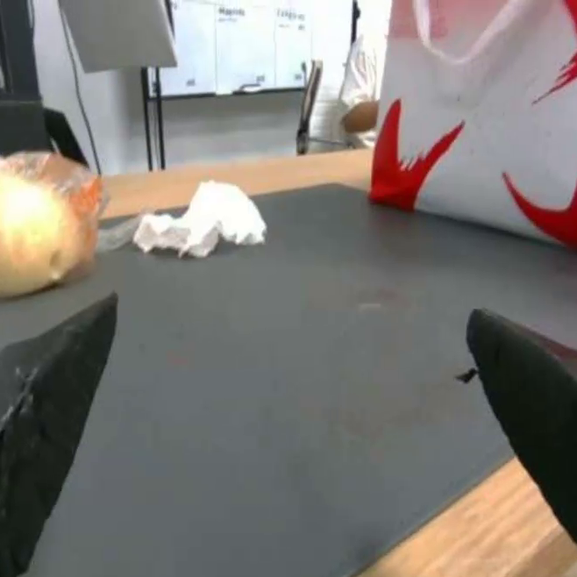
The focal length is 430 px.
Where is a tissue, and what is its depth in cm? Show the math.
Position in the image: (221, 211)
Edge pixels: (134, 236), (256, 207)
Apparent size = sqrt((256 - 134)^2 + (236 - 207)^2) = 125 px
Real size: about 10.6 cm
Distance = focal length * real size / apparent size = 430 * 10.6 / 125 = 36.5 cm
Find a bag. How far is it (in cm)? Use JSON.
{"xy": [530, 110], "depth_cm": 32.8}
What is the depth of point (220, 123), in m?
3.060
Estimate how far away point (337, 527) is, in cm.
14.0
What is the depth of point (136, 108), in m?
2.711
